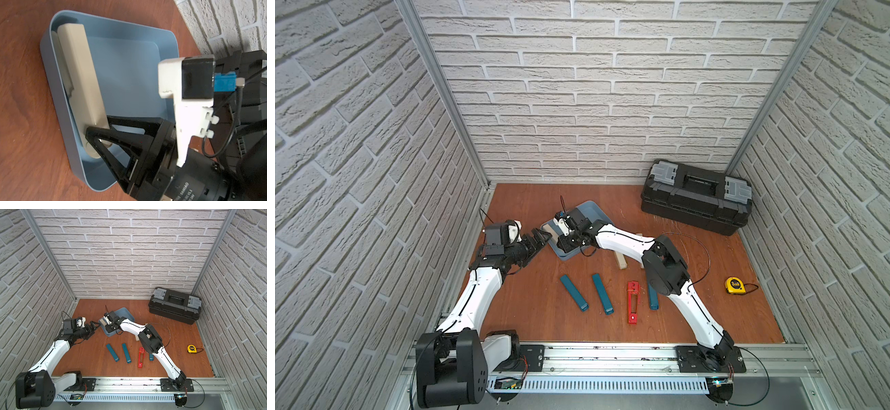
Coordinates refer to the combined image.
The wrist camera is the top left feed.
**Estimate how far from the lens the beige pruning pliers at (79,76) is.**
193 millimeters

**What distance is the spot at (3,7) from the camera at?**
182 millimeters

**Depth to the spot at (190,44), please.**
539 millimeters

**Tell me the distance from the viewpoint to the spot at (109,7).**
290 millimeters

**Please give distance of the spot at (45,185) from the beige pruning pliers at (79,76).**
123 millimeters

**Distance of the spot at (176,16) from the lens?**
475 millimeters

